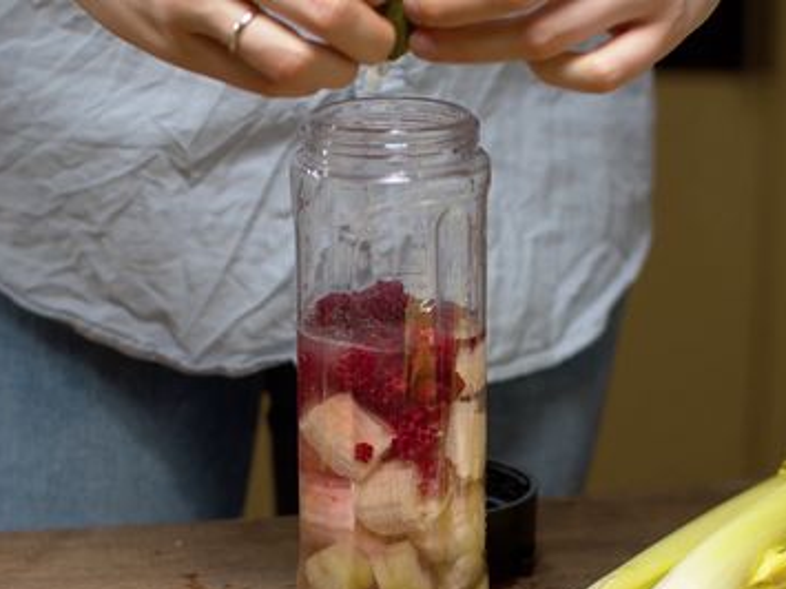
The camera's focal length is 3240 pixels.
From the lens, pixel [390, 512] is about 131 centimetres away.
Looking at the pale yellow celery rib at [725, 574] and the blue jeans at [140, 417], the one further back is the blue jeans.
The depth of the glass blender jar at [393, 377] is 130 centimetres.
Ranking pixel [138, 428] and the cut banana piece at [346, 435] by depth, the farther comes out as pixel [138, 428].
